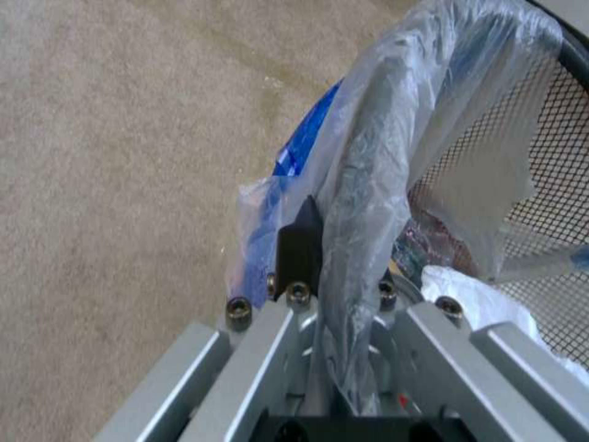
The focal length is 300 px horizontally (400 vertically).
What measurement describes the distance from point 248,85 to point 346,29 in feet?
1.144

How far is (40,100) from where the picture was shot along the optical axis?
1.568 ft

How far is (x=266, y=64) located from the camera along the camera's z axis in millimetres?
674

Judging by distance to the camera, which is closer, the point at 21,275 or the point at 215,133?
the point at 21,275

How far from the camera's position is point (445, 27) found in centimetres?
13.4

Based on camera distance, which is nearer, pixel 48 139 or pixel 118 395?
pixel 118 395

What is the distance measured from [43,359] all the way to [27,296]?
6.8 cm

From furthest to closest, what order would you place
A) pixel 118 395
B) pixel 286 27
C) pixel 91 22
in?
pixel 286 27 → pixel 91 22 → pixel 118 395

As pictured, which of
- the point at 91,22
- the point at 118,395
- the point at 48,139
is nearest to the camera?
the point at 118,395

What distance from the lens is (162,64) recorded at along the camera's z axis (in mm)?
570

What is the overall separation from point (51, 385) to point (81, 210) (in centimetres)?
18.2

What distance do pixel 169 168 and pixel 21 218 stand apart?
0.204 metres

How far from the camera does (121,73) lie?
53.6 cm

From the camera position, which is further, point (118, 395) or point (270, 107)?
point (270, 107)

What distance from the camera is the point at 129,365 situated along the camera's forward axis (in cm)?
41.0

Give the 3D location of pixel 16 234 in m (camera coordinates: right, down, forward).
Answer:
(-0.383, 0.015, 0.413)

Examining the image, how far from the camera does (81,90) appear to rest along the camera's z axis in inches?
19.84

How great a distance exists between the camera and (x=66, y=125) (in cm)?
47.9

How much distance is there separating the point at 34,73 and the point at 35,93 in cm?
3.0

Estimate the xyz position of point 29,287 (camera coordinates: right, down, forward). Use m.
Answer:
(-0.354, 0.068, 0.400)

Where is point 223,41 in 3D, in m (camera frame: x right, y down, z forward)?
(-0.152, -0.288, 0.649)

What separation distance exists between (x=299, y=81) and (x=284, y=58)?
57 mm

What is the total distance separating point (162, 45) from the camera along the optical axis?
58.4 centimetres
